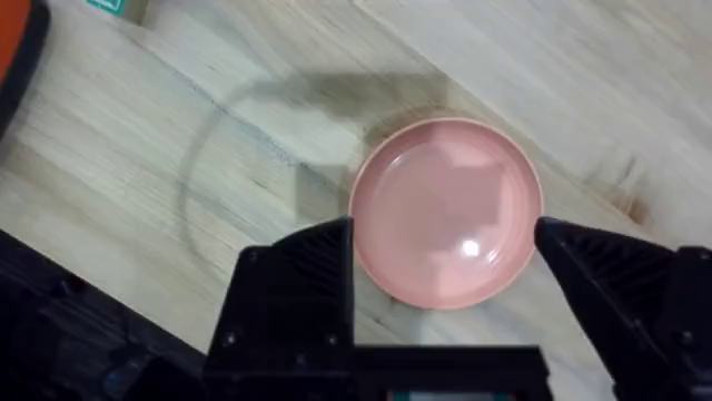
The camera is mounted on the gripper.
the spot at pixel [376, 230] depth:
38.8 cm.
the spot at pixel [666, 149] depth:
38.1 cm.
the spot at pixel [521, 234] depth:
39.1 cm.
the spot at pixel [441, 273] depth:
39.6 cm.
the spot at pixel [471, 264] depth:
39.5 cm.
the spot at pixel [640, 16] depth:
36.5 cm.
